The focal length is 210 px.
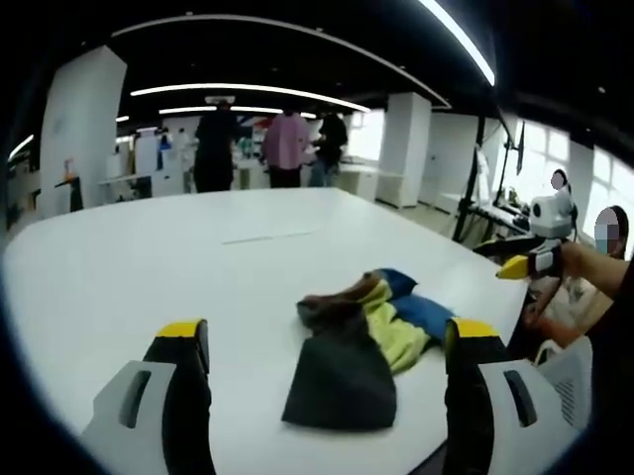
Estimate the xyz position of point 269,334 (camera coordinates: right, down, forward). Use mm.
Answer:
(-80, 146, 271)

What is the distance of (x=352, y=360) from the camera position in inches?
8.18

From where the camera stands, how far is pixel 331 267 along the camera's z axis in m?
0.465

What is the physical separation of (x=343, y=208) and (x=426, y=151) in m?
4.628

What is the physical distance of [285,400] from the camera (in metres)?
0.180

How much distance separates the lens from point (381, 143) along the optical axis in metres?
4.787

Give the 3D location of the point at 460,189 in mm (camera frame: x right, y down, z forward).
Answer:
(3118, -1027, 4100)

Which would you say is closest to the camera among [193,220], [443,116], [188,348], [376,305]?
[188,348]

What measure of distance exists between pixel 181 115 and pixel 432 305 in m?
6.905

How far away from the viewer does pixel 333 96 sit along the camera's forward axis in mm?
5010

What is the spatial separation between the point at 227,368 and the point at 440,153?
18.269 feet

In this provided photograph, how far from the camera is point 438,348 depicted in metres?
0.260

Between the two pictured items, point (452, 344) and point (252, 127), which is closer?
point (452, 344)

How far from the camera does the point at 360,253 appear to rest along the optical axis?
1.784ft

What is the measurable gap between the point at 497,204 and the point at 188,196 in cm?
212.9

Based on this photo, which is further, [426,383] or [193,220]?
[193,220]

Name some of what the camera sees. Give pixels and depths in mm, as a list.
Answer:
- white table (149, 266): 347 mm

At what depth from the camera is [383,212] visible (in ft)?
3.109
